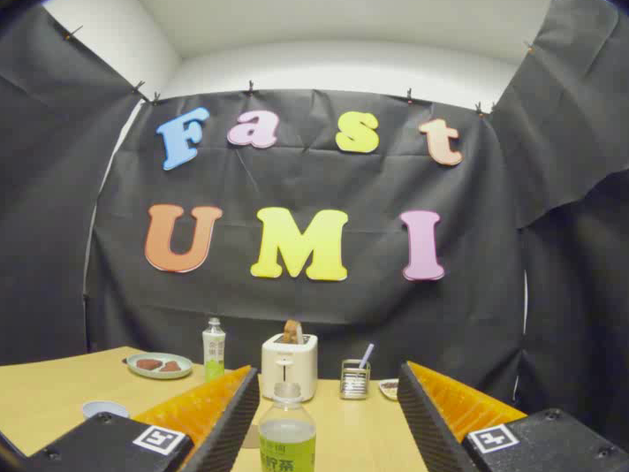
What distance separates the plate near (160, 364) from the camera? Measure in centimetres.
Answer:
around 63.2 centimetres
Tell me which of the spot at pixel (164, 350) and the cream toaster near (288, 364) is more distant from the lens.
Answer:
the spot at pixel (164, 350)
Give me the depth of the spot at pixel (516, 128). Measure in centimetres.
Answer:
around 90.6 centimetres
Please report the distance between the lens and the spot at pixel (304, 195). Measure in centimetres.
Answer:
around 101.6 centimetres
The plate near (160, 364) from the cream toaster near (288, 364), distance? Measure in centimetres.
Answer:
around 39.6 centimetres
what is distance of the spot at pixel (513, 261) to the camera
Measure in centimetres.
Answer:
around 86.1 centimetres
